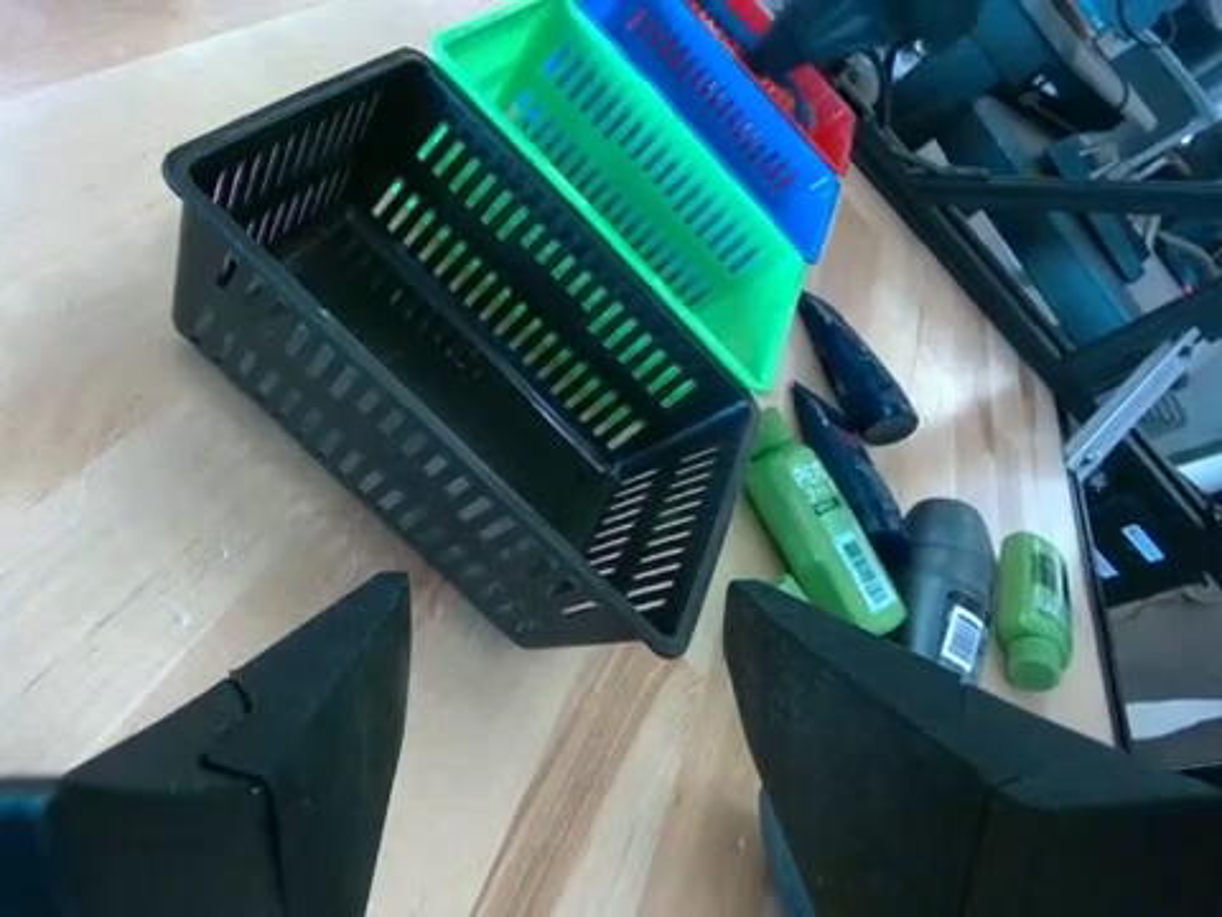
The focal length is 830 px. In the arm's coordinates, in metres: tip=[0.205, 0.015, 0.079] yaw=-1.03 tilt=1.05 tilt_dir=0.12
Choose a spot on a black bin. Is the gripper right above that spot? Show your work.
Black bin: pixel (436, 383)
Going straight down, the gripper lands at: (267, 762)
Gap right in the picture ≈ 0.039 m
Gap up in the picture ≈ 0.126 m
Picture right, in the arm's axes = (cos(yaw), sin(yaw)) = (cos(-1.03), sin(-1.03)) = (0.515, -0.857)
Picture up, in the arm's axes = (-sin(yaw), cos(yaw)) = (0.857, 0.515)
Move = gap right * picture right + gap up * picture up = 0.039 * (0.515, -0.857) + 0.126 * (0.857, 0.515) = (0.128, 0.031) m
New position = tip + move = (0.205, 0.015) + (0.128, 0.031) = (0.333, 0.046) m
Length of the move = sqrt(0.128^2 + 0.031^2) = 0.132 m
Lined up (within 0.02 m)? 0.132 >= 0.02, so no
